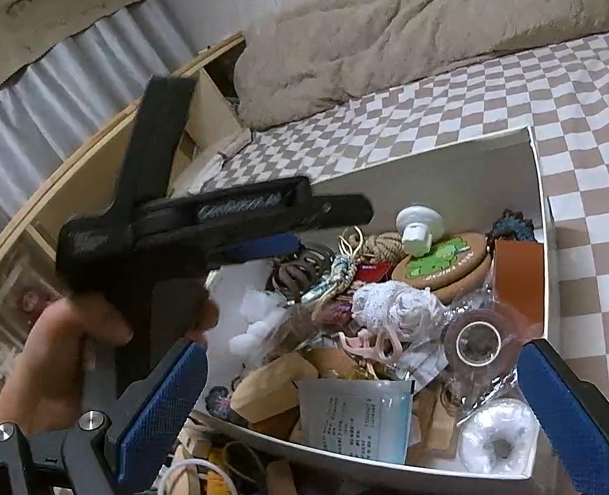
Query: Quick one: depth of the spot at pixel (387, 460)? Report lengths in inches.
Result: 7.8 in, roughly.
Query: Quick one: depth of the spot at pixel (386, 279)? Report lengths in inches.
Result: 13.9 in, roughly.
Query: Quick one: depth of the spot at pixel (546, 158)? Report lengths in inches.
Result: 14.1 in, roughly.
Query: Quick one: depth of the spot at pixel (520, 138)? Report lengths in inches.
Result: 9.8 in, roughly.
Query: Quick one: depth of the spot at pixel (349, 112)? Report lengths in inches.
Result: 32.3 in, roughly.
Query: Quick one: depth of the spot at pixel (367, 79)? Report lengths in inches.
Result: 32.4 in, roughly.
